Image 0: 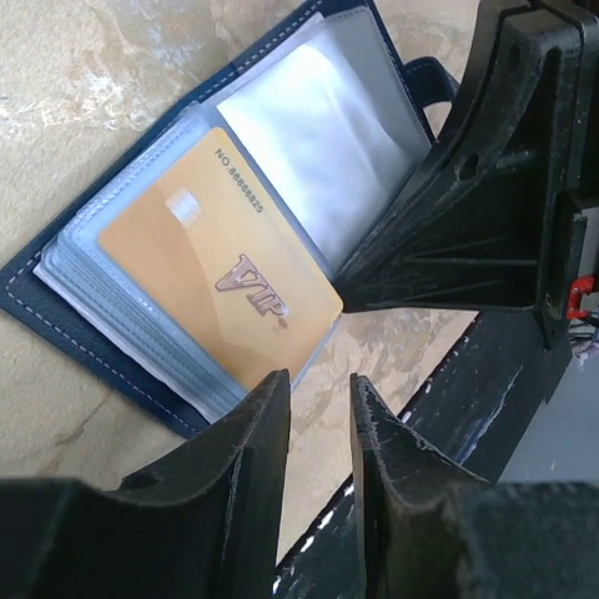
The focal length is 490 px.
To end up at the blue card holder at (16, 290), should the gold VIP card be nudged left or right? left
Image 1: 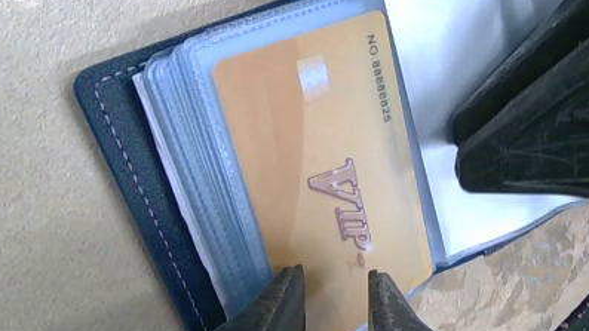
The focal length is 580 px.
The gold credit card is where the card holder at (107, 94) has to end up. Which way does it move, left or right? right
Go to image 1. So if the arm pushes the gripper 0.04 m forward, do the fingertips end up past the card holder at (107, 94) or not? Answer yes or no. Yes
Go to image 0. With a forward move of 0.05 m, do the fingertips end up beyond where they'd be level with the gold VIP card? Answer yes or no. Yes
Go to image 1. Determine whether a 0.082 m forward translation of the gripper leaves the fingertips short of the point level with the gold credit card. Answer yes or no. No
